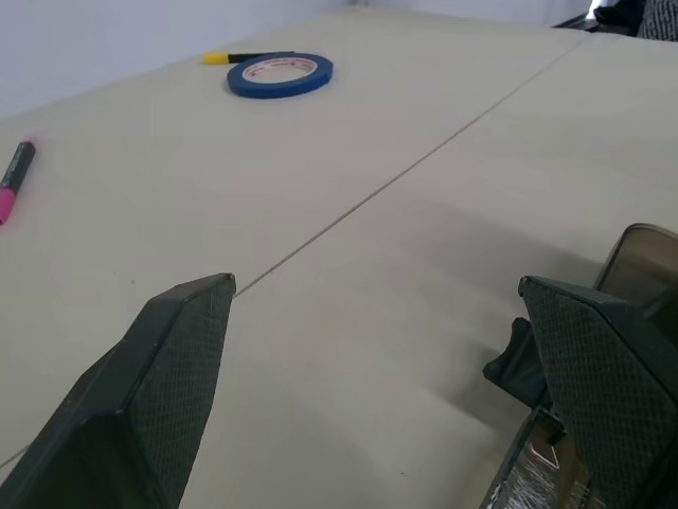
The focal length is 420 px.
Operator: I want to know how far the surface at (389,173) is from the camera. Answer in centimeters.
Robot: 30.5 centimeters.
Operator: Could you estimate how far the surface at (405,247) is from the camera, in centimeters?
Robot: 23.9 centimeters.
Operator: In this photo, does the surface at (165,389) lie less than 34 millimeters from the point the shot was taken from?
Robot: No.
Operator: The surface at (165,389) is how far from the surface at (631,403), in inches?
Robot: 2.8 inches.
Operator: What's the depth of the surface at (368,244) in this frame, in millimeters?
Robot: 244 millimeters.
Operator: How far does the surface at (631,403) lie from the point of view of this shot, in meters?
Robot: 0.064 meters.
